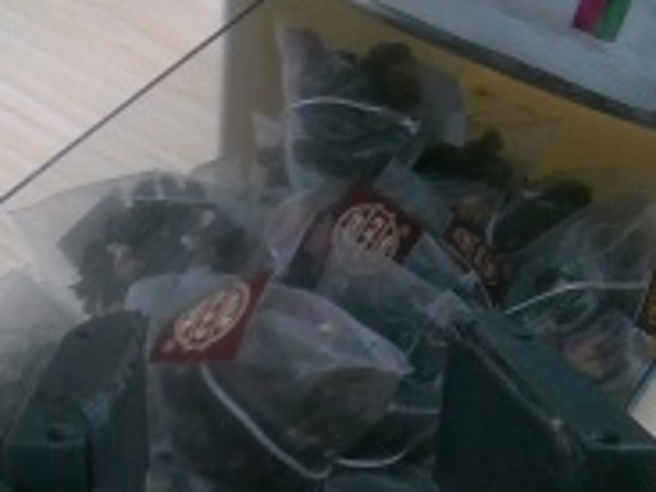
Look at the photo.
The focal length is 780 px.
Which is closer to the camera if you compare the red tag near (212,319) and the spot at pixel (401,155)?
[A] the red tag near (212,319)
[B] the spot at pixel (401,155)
[A] the red tag near (212,319)
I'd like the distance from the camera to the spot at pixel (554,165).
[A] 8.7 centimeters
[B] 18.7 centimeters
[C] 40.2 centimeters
[B] 18.7 centimeters
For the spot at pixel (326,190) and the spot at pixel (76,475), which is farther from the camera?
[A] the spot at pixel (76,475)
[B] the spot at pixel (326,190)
[B] the spot at pixel (326,190)
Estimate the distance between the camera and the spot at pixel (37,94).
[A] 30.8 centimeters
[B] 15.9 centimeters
[A] 30.8 centimeters
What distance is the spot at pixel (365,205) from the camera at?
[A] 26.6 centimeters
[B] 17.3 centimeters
[B] 17.3 centimeters
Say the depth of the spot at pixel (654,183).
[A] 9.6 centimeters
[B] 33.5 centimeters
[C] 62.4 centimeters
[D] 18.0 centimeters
[D] 18.0 centimeters
